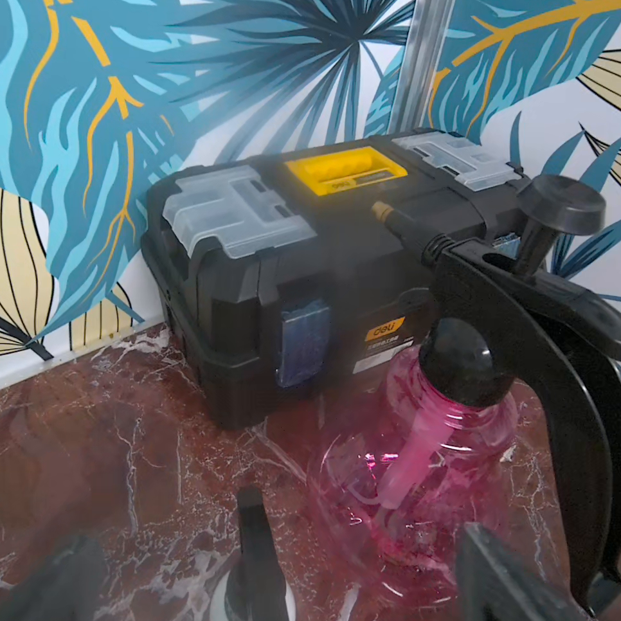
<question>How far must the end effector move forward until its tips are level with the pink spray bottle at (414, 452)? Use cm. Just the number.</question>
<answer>13.8</answer>
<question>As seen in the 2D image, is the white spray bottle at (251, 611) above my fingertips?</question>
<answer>no</answer>
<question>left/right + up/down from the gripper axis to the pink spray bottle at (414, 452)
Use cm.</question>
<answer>8.6 to the right, 11.3 down</answer>
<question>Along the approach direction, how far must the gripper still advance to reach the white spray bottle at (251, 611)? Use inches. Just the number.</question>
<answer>1.5</answer>
